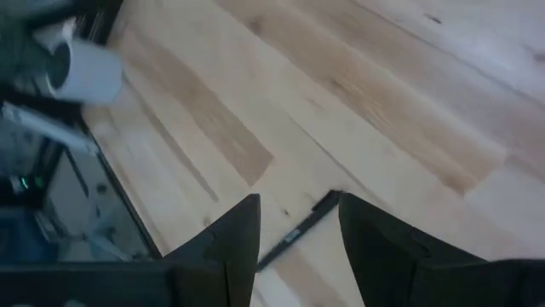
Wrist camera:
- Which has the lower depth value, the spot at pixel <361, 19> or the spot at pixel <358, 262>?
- Closer: the spot at pixel <358, 262>
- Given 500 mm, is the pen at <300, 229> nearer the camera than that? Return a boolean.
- true
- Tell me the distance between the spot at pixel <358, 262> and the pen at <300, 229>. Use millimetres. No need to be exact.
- 192 mm or so.
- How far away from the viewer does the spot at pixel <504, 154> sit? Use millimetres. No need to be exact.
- 193 mm.
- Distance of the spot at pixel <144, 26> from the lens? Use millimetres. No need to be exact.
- Somewhere near 431 mm.
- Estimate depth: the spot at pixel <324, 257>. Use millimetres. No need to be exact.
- 264 mm.
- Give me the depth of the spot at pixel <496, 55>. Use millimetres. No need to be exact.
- Approximately 197 mm.
